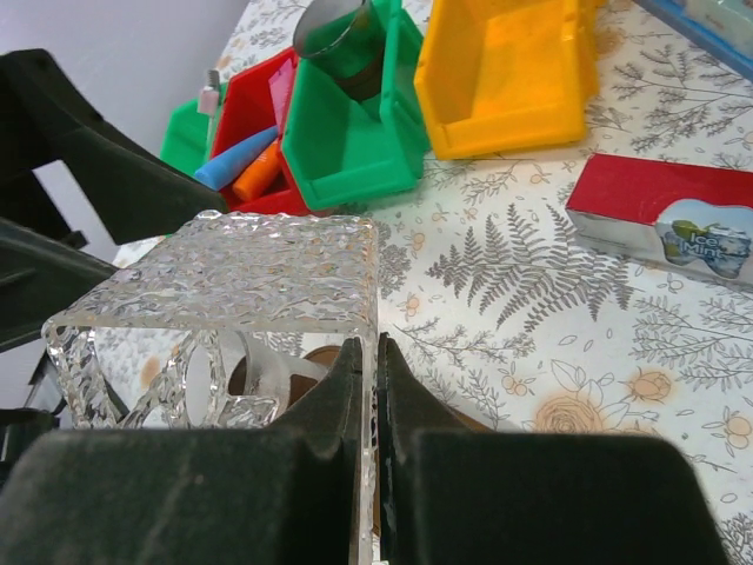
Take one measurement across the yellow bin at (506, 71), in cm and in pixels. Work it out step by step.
True size ≈ 13.3 cm
Edges: (414, 80), (598, 80)
Size in the image = 598 - 414 = 184 px
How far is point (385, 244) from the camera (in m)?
0.429
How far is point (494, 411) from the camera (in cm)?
32.2
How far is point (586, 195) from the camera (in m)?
0.287
